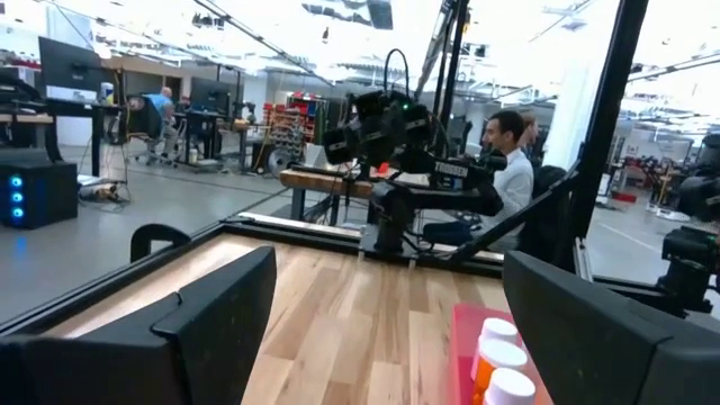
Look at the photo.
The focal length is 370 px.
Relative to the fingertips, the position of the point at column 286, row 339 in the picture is lower.
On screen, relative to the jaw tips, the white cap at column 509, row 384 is lower.
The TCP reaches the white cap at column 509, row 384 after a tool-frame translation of 5 inches right, 8 inches down and 6 inches forward.
